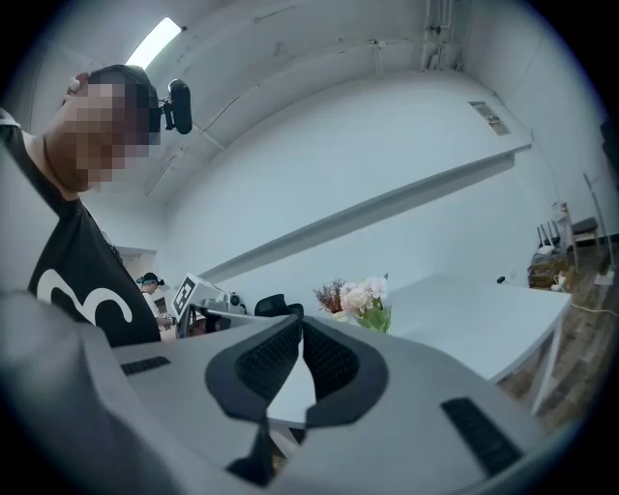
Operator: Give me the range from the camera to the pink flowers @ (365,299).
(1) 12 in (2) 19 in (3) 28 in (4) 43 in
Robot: (1) 12 in
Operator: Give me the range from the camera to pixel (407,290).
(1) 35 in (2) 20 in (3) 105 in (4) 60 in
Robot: (1) 35 in
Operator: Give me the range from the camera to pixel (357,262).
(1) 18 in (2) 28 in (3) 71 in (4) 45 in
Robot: (4) 45 in
